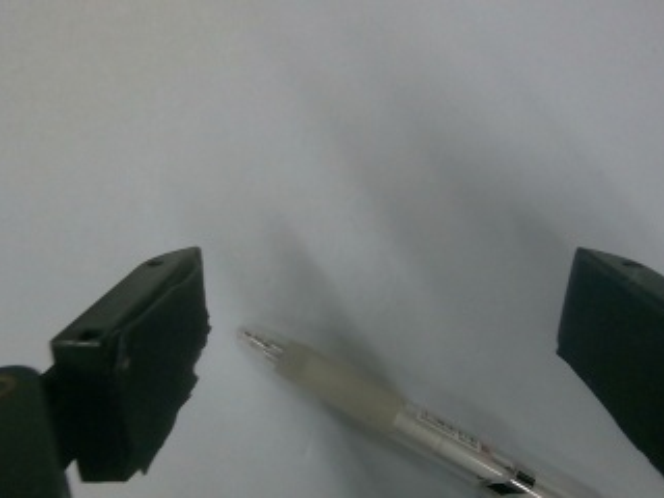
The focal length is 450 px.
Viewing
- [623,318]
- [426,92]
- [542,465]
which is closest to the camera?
[623,318]

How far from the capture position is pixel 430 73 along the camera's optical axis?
6.54 inches

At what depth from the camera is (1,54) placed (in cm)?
17.2

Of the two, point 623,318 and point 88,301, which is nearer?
point 623,318

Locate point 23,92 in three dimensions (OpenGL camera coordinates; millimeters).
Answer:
(-115, 58, -168)

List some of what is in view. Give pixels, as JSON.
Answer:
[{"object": "clear pen", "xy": [386, 413]}]

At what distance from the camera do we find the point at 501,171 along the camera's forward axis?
15.8cm

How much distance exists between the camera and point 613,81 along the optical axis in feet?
0.537

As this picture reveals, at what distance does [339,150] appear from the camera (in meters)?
0.161

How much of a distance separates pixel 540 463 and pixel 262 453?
0.087 m

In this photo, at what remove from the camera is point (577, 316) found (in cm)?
9.1

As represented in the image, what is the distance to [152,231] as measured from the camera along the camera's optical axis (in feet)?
0.514

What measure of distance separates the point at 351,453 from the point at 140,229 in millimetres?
103

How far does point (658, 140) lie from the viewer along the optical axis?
0.520ft

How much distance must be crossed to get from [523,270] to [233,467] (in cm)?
11.4

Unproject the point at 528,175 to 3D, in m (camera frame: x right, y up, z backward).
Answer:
(0.069, 0.026, -0.157)

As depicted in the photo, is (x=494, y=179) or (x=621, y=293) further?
(x=494, y=179)

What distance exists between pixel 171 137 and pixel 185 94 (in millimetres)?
18
